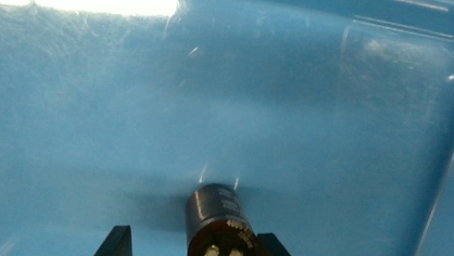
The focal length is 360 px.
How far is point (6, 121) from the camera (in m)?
0.183
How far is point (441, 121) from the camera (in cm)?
18.1
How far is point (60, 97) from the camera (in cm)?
18.0
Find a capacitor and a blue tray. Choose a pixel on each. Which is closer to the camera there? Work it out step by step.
Capacitor: pixel (220, 237), depth: about 14.5 cm
Blue tray: pixel (124, 53), depth: about 17.5 cm
Compare the depths: 14.5 < 17.5
Answer: capacitor
